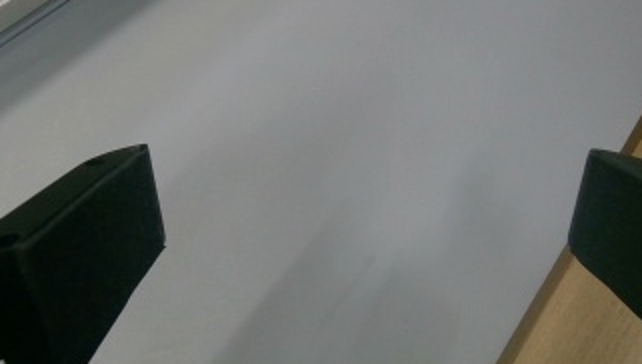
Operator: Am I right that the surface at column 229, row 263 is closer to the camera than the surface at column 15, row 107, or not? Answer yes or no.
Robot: yes
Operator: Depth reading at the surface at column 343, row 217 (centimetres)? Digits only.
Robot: 14.6
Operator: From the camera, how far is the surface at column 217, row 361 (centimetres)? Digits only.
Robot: 12.7
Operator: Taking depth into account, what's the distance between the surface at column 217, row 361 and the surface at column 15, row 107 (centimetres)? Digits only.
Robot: 14.6
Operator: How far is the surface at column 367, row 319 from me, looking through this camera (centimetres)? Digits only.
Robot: 12.8
